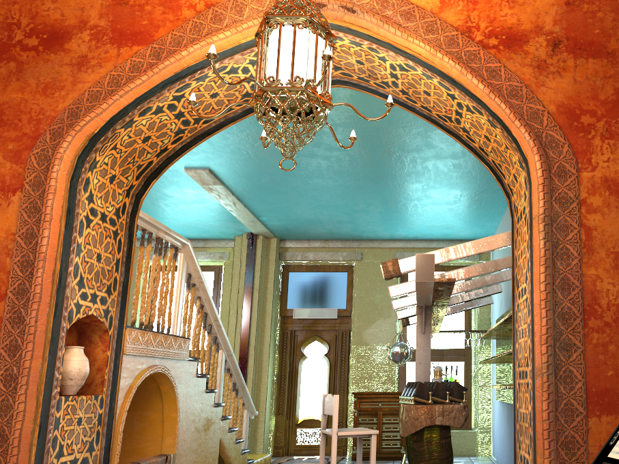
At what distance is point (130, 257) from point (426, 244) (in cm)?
739

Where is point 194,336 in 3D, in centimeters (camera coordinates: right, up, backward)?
(-139, -131, -770)

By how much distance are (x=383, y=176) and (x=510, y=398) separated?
3.92 meters

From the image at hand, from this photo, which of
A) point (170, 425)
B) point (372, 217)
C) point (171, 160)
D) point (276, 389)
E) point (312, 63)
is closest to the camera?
point (312, 63)

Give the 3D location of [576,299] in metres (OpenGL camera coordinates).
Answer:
(1.96, -0.49, -4.00)

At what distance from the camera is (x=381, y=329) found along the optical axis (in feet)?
39.1

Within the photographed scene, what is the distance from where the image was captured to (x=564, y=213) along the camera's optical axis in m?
4.17

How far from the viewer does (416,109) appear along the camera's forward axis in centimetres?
571

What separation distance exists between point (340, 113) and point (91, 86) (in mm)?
2592

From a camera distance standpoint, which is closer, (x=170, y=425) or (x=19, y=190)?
(x=19, y=190)

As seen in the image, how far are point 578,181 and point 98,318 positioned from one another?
13.5ft

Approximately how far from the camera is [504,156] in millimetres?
4957

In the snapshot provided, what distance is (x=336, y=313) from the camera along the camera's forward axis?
12213 mm

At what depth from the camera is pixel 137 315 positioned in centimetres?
1297

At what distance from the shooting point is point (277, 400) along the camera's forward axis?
474 inches

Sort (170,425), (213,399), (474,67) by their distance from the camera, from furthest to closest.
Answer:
(213,399) > (170,425) > (474,67)

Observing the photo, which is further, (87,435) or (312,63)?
(87,435)

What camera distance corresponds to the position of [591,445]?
373 cm

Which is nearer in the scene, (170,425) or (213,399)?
(170,425)

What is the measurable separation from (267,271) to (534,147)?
855cm

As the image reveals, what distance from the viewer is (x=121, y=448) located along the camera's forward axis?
22.7ft

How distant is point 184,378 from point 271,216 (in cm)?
448

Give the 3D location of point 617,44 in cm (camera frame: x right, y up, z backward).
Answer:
(245, 155, -445)
